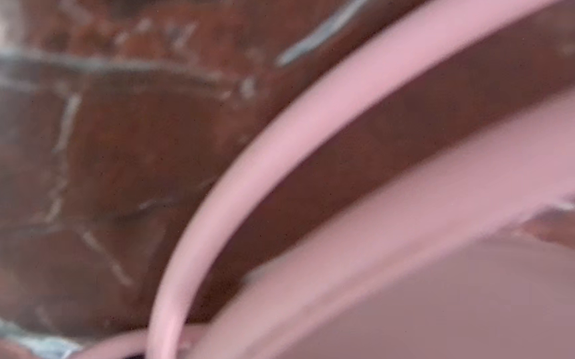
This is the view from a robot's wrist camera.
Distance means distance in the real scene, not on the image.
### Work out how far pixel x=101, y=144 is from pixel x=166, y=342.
3.6 centimeters

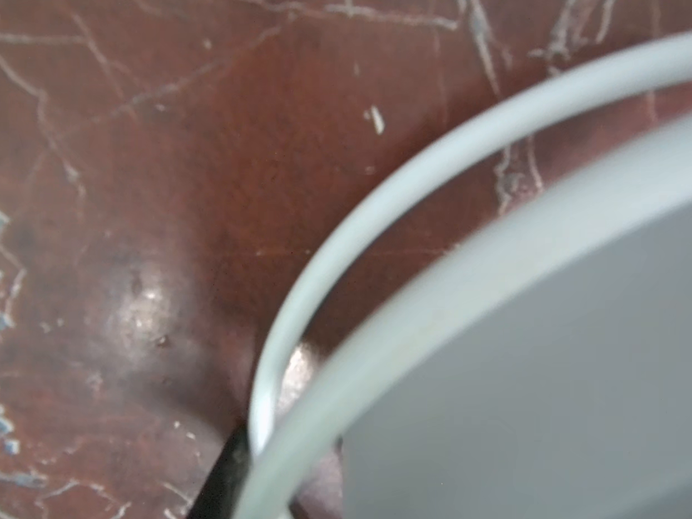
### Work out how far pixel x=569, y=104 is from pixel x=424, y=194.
2.9 centimeters

